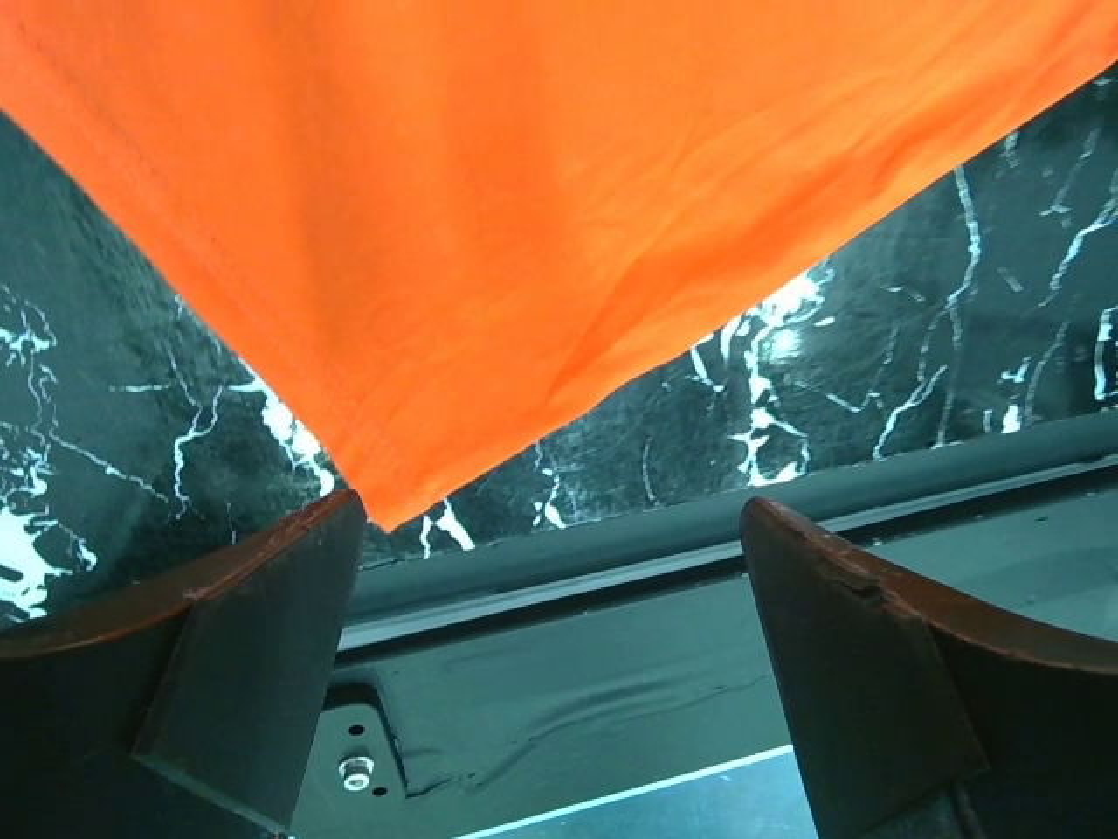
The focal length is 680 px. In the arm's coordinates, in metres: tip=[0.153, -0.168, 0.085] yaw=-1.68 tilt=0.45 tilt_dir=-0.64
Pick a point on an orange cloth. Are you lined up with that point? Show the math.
Orange cloth: pixel (451, 217)
Spot straight below the gripper: (500, 383)
Error right in the image ≈ -0.012 m
Error up in the image ≈ 0.050 m
Image right, in the arm's axes = (cos(yaw), sin(yaw)) = (cos(-1.68), sin(-1.68)) = (-0.109, -0.994)
Image up, in the arm's axes = (-sin(yaw), cos(yaw)) = (0.994, -0.109)
Move = error right × image right + error up × image up = -0.012 × (-0.109, -0.994) + 0.050 × (0.994, -0.109) = (0.051, 0.006) m
Target = tip + move = (0.153, -0.168) + (0.051, 0.006) = (0.204, -0.162) m
Length of the move = √(0.051² + 0.006²) = 0.051 m
Lined up (within 0.02 m)? 0.051 ≥ 0.02, so no
